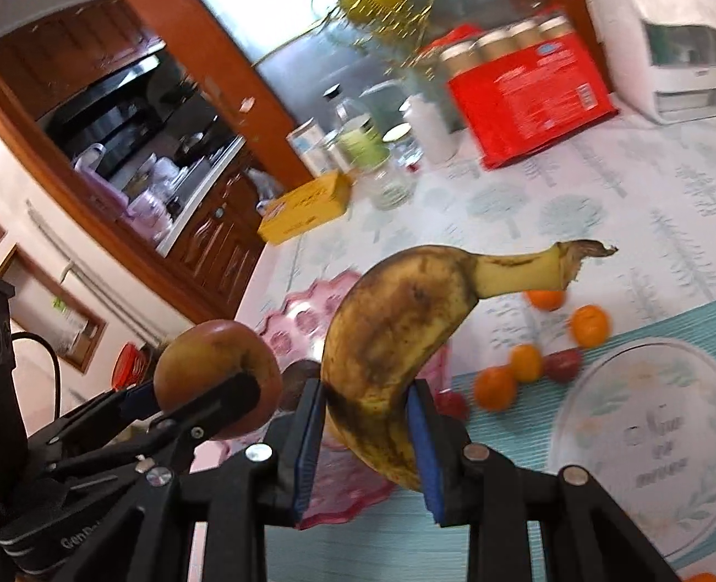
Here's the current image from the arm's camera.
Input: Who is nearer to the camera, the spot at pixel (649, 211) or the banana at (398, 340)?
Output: The banana at (398, 340).
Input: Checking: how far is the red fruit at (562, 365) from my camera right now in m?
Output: 0.236 meters.
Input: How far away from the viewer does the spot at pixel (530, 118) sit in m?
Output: 0.409 meters.
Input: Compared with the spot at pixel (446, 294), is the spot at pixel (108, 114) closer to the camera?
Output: No.
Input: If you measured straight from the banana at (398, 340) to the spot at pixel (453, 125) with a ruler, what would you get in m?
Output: 0.654 meters.
